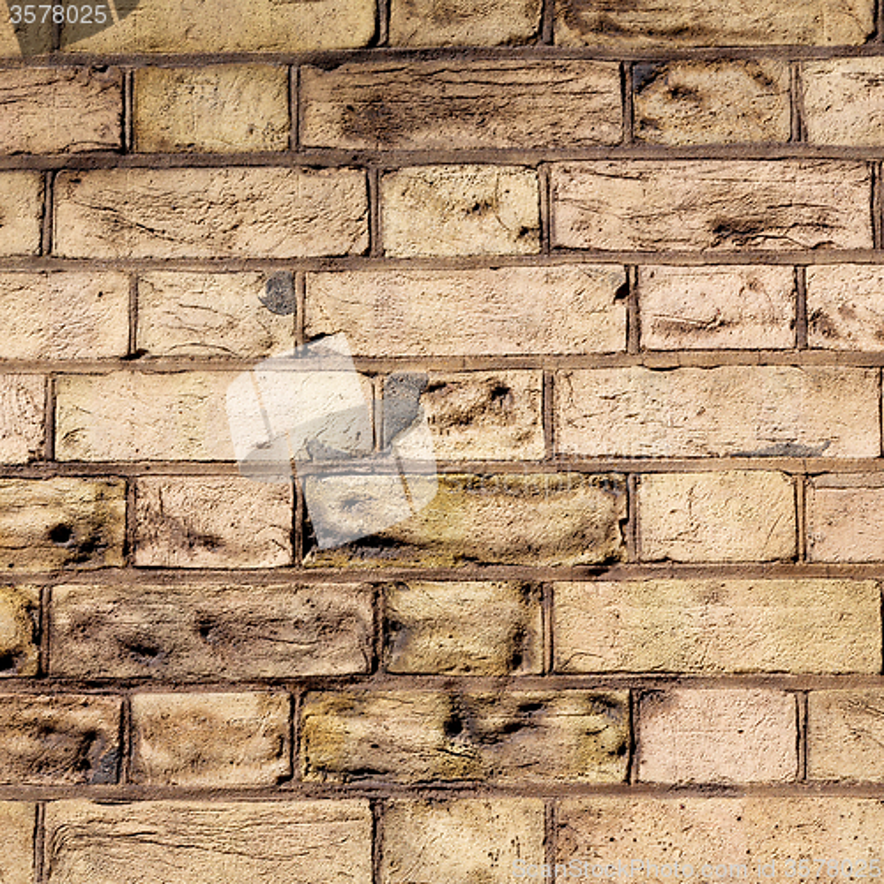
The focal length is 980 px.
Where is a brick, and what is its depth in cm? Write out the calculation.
Pixel: (464, 738)
Opposite edges: (301, 738), (626, 738)
Apparent size = 626 − 301 = 325 px
Actual size ≈ 22.0 cm
Distance = focal length × actual size / apparent size = 980 × 22.0 / 325 = 66.3 cm
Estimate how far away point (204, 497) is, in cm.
66.8
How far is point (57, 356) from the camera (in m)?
0.672
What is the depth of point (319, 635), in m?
0.668
